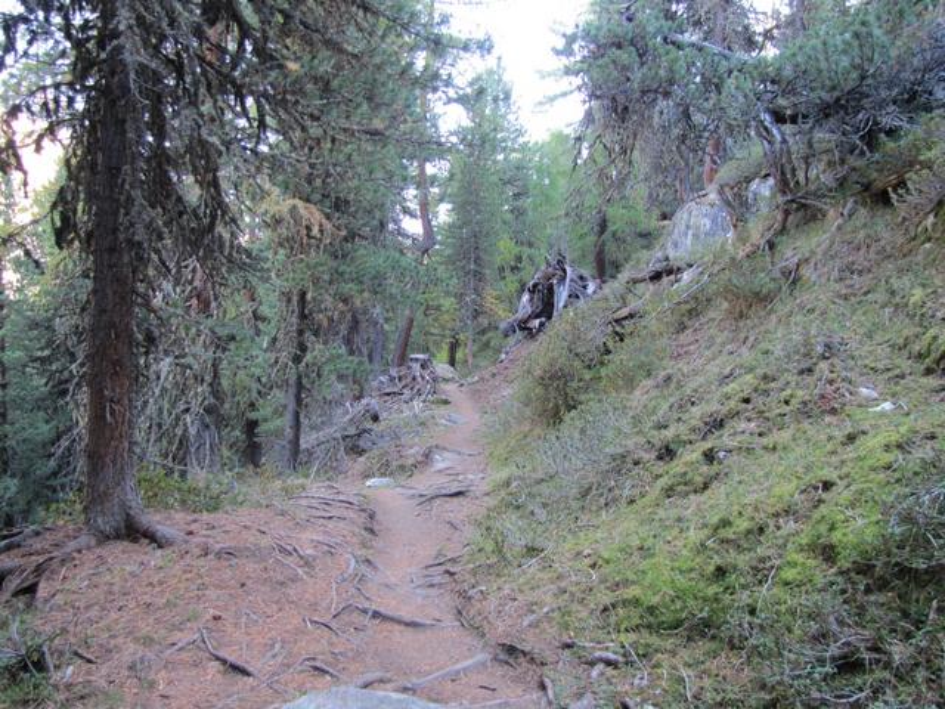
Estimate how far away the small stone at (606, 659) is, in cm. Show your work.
Opposite edges: (590, 655), (623, 662)
True size ≈ 19.5 cm
Size in pixels = √((623 - 590)² + (662 - 655)²) = 34 px
Focal length ≈ 600 px
Distance from the camera = focal length × true size / size in pixels = 600 × 19.5 / 34 = 344.1 cm
